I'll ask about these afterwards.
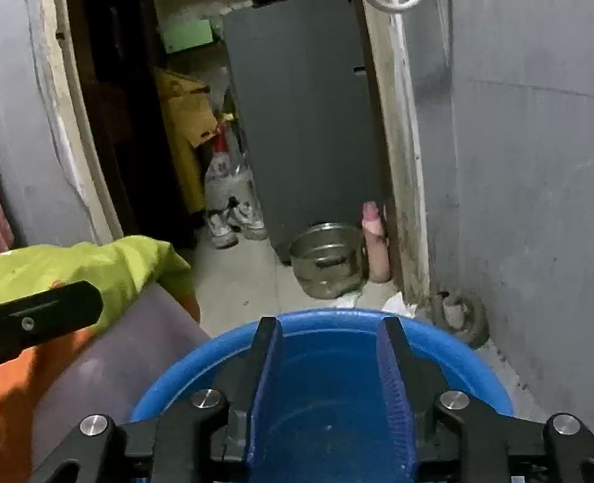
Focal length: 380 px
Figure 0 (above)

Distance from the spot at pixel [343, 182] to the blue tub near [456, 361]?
37.6 inches
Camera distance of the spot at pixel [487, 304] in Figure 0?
30.2 inches
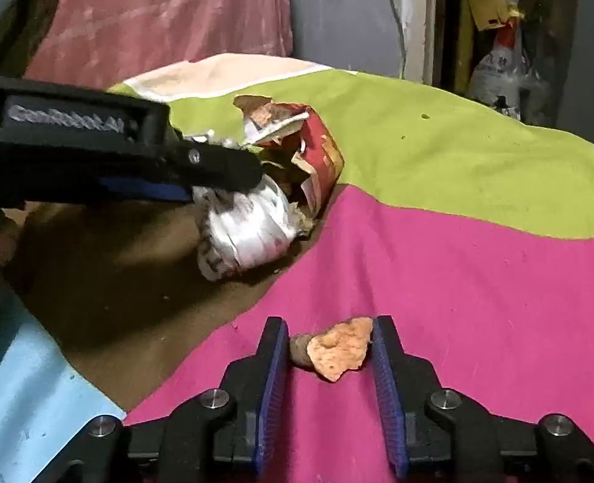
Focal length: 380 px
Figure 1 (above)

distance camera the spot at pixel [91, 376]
4.4 inches
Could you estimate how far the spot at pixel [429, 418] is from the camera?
2.9 inches
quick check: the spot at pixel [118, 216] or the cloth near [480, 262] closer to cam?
The cloth near [480, 262]
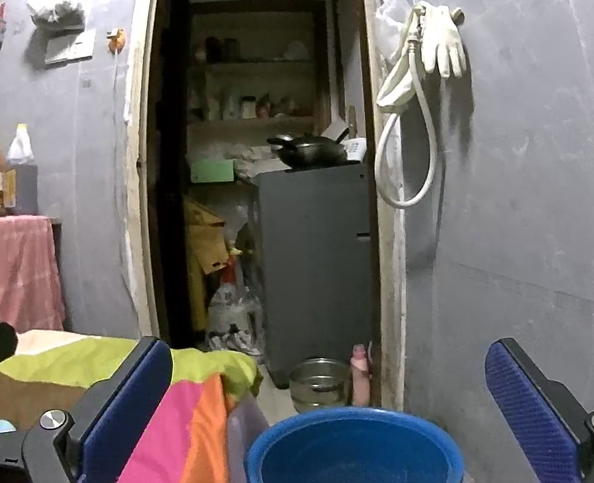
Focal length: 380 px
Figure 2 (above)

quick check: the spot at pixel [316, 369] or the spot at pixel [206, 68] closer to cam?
The spot at pixel [316, 369]
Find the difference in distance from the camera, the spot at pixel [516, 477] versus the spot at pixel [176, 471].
12.4 inches
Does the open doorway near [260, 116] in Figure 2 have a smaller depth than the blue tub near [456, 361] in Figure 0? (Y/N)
N
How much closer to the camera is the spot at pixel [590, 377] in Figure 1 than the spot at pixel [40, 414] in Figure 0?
3.0 inches
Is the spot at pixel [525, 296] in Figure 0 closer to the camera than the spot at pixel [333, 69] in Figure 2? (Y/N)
Y
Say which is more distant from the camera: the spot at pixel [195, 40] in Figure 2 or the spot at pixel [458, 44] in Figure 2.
The spot at pixel [195, 40] in Figure 2
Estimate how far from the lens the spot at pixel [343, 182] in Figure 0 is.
45.9 inches
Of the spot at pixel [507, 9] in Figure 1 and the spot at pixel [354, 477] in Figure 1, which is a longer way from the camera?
The spot at pixel [507, 9] in Figure 1
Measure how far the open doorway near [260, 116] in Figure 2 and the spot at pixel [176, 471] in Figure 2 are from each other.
84.3 inches
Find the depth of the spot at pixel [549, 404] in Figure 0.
21.1 inches
